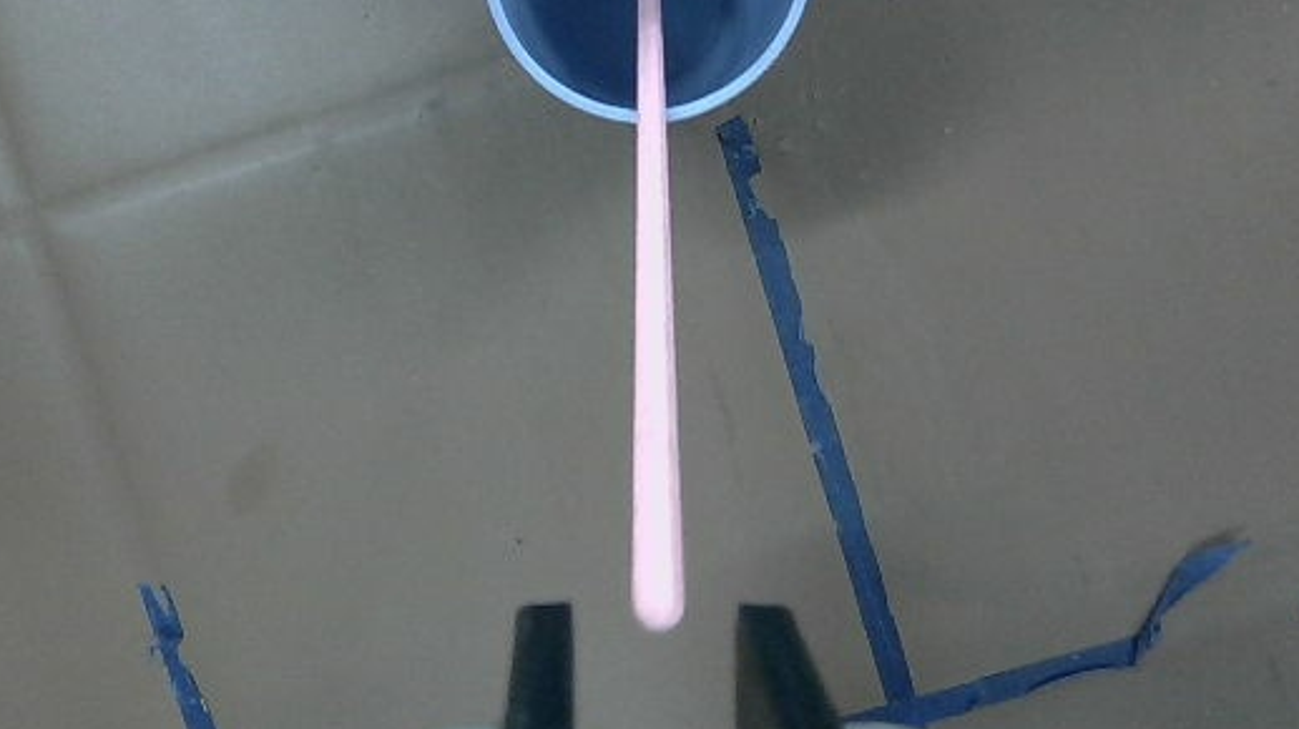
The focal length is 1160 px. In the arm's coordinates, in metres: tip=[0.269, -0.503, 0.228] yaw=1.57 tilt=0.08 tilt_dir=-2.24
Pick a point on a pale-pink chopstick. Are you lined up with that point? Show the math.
Pale-pink chopstick: pixel (654, 491)
Spot straight below the gripper: (651, 404)
Offset right in the image ≈ 0.000 m
Offset up in the image ≈ 0.028 m (as if seen from straight overhead; perspective puts the point's pixel below the landing spot)
Image right, in the arm's axes = (cos(yaw), sin(yaw)) = (cos(1.57), sin(1.57)) = (0.001, 1.000)
Image up, in the arm's axes = (-sin(yaw), cos(yaw)) = (-1.000, 0.001)
Move = offset right × image right + offset up × image up = 0.000 × (0.001, 1.000) + 0.028 × (-1.000, 0.001) = (-0.028, 0.000) m
New position = tip + move = (0.269, -0.503) + (-0.028, 0.000) = (0.241, -0.503) m
Length of the move = √((-0.028)² + 0.000²) = 0.028 m
Lined up (within 0.02 m)? 0.028 ≥ 0.02, so no
